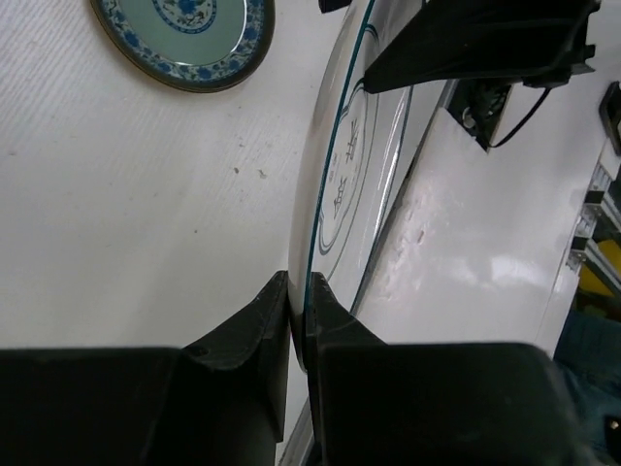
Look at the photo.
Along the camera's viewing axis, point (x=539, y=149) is 67 centimeters out.
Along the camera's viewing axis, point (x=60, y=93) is 28 centimeters out.
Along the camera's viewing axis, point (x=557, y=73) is 44 centimeters out.
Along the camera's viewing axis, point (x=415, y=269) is 53 centimeters out.
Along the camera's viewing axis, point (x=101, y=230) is 31 centimeters out.
